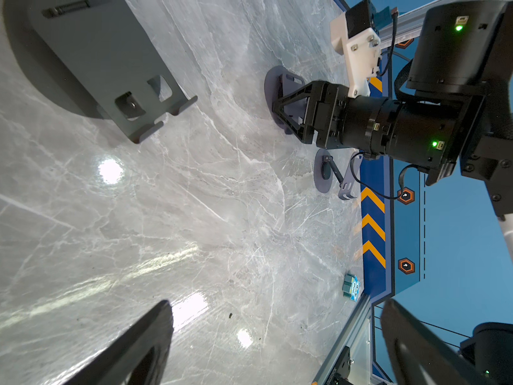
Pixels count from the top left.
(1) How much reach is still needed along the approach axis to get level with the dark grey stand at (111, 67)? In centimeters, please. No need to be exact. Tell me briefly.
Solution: Approx. 10 centimetres.
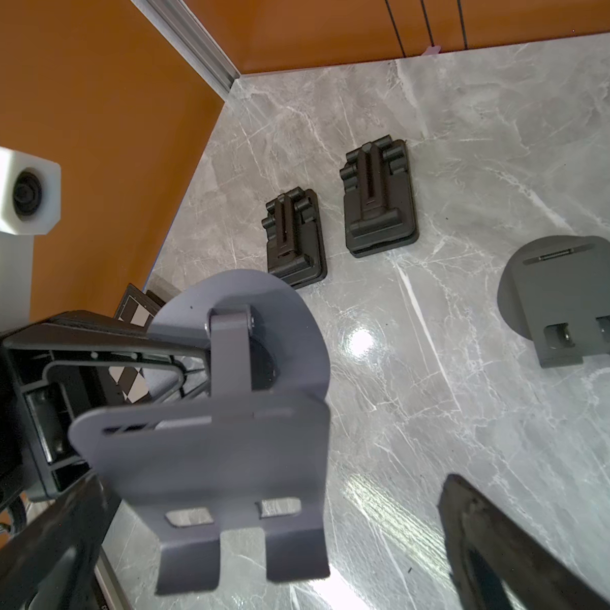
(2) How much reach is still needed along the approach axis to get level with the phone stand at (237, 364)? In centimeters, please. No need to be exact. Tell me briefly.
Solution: Approx. 5 centimetres.
